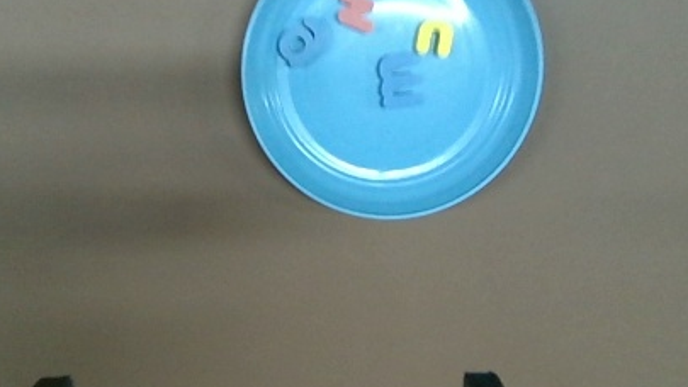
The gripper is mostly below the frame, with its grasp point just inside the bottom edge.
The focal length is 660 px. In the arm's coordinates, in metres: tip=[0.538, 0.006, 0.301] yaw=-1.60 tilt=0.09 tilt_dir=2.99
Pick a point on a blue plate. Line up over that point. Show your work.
Blue plate: at (396, 63)
Going straight down, the gripper lands at: (298, 145)
Gap right in the image ≈ 0.066 m
Gap up in the image ≈ 0.054 m
Image right, in the arm's axes = (cos(yaw), sin(yaw)) = (cos(-1.60), sin(-1.60)) = (-0.029, -1.000)
Image up, in the arm's axes = (-sin(yaw), cos(yaw)) = (1.000, -0.029)
Move = gap right · image right + gap up · image up = 0.066 · (-0.029, -1.000) + 0.054 · (1.000, -0.029) = (0.052, -0.068) m
Goal = tip + move = (0.538, 0.006) + (0.052, -0.068) = (0.590, -0.062) m
Length of the move = √(0.052² + (-0.068)²) = 0.086 m
Lined up to begin with (within 0.02 m)? 0.086 ≥ 0.02, so no
